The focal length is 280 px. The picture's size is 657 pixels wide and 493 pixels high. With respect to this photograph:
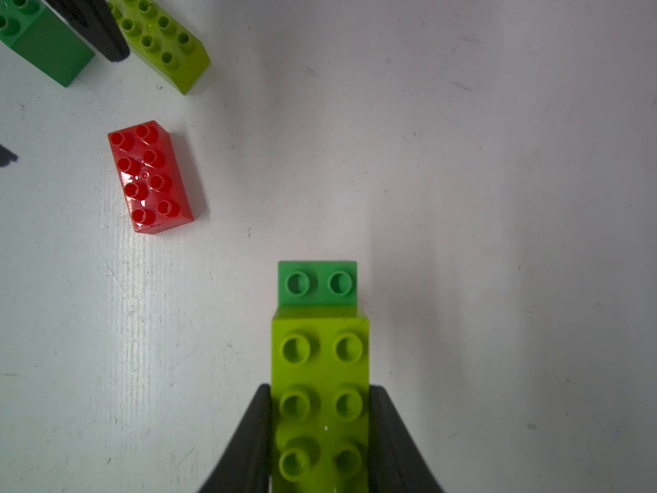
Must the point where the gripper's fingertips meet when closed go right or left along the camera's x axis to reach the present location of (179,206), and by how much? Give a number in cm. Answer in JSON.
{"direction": "left", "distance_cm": 9.5}

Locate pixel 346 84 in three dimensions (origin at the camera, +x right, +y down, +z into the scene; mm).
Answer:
(14, -116, 212)

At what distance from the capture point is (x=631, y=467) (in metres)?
0.229

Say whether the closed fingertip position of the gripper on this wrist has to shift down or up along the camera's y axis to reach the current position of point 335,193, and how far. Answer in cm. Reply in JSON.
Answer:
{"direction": "up", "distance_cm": 8.7}

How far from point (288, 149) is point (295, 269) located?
13.2cm

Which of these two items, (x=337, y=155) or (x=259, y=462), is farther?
(x=337, y=155)

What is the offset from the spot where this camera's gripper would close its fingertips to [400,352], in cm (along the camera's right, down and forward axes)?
(5.7, 2.4, 11.6)

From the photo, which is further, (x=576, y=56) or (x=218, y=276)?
(x=576, y=56)

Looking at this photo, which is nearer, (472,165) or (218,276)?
(218,276)

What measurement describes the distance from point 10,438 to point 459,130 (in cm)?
38.3

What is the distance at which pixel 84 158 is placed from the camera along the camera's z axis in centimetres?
19.1

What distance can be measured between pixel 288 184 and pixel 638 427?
1.088 ft

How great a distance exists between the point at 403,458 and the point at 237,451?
0.129 feet

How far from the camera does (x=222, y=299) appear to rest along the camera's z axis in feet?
0.651

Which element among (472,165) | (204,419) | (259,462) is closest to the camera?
(259,462)

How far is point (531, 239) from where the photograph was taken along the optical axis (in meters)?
0.225

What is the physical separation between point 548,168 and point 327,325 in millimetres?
241

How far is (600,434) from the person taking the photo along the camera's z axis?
0.227 metres

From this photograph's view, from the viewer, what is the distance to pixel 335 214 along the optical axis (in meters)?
0.208

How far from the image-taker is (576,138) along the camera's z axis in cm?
23.1

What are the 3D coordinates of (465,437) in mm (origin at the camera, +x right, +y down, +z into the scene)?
(104, 135, 215)

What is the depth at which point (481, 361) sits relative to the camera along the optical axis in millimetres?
218

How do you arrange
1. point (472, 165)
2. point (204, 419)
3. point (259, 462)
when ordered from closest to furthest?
1. point (259, 462)
2. point (204, 419)
3. point (472, 165)

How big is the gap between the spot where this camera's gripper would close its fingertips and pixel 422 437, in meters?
0.161

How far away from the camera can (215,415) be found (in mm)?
196

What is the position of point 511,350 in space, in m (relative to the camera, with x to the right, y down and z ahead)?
(0.142, 0.075, 0.221)

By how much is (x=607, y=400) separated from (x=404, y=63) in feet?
0.972
